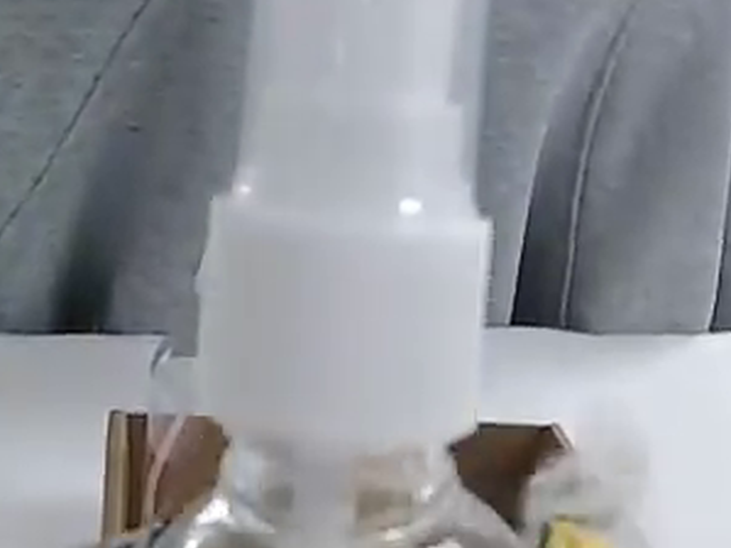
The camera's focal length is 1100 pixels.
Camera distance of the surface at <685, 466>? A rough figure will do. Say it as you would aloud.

forty-seven centimetres

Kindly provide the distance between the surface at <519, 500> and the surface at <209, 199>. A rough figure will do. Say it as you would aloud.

twenty centimetres

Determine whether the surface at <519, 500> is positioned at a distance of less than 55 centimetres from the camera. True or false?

true

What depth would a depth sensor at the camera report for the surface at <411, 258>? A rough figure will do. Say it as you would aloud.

nine centimetres

